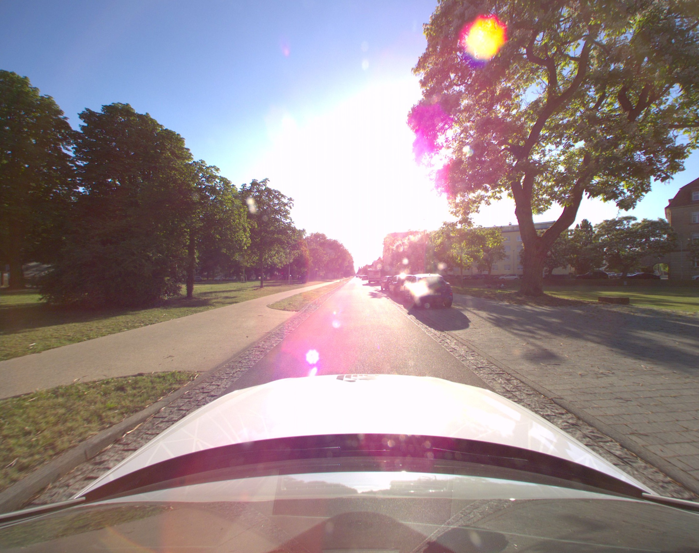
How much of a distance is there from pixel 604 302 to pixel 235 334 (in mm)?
13724

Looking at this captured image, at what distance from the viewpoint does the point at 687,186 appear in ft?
165

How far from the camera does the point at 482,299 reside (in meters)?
14.1

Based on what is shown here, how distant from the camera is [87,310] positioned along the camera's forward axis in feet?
30.3

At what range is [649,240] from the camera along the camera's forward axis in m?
39.3

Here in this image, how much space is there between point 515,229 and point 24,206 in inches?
3622

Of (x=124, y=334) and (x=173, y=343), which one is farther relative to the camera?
(x=124, y=334)

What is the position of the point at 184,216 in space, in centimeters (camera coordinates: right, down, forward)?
(-802, -273, 1237)

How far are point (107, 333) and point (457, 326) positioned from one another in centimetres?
927

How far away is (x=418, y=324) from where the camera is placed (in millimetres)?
8106

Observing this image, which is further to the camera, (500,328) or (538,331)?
(500,328)

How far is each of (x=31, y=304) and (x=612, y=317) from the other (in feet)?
69.1

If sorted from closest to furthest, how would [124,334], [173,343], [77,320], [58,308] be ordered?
[173,343], [124,334], [77,320], [58,308]

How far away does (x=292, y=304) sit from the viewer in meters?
13.2

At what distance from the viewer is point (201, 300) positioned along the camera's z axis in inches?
504

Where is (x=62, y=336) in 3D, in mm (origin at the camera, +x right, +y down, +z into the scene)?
(-6666, 1382, 5976)

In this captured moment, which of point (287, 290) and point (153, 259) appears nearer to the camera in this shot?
point (153, 259)

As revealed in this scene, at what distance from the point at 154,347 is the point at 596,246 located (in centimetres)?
5689

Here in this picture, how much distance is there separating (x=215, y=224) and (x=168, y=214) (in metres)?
1.88

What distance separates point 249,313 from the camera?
33.7 feet

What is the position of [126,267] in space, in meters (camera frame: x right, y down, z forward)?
(-7.98, -0.25, 9.17)

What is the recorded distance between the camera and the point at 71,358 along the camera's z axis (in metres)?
4.68

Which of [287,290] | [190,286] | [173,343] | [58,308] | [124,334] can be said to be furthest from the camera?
[287,290]
